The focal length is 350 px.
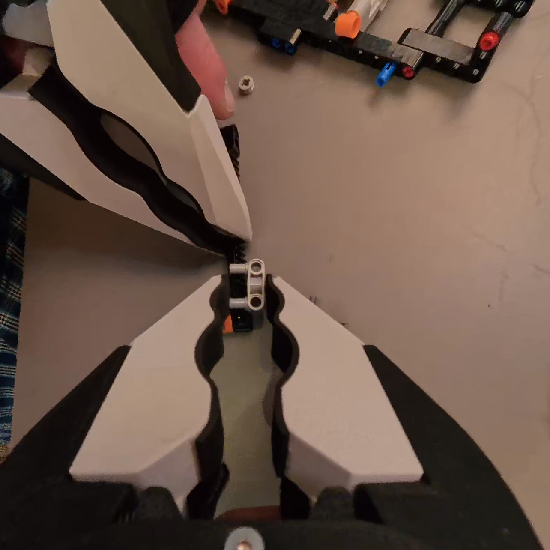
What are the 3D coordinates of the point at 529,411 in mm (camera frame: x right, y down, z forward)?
(93, 52, 132)

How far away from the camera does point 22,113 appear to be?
0.378ft

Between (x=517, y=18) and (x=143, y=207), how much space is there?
174 millimetres

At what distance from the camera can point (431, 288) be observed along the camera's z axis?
0.149m

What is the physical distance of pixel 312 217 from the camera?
0.168 metres

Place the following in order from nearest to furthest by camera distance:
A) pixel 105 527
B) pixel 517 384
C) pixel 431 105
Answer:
pixel 105 527 < pixel 517 384 < pixel 431 105

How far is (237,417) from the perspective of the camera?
0.505ft

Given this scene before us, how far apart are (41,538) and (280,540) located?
0.037m

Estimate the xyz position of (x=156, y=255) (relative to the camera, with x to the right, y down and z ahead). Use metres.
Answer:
(-0.065, -0.009, 0.182)

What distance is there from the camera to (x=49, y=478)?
0.180 feet

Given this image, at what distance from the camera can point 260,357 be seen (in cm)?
15.8

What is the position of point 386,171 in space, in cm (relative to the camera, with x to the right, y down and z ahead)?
(4.8, -4.5, 16.5)

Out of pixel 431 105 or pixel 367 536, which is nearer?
pixel 367 536

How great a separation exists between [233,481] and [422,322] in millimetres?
109

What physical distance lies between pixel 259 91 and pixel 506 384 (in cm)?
17.5

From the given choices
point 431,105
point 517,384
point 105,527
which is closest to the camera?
point 105,527

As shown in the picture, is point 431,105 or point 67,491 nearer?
point 67,491

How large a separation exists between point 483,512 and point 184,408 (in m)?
0.058

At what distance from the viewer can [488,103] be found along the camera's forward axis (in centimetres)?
16.2

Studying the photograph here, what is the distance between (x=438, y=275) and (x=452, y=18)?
10.9 cm

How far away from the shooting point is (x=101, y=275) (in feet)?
0.615

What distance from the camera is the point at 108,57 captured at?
4.02 inches
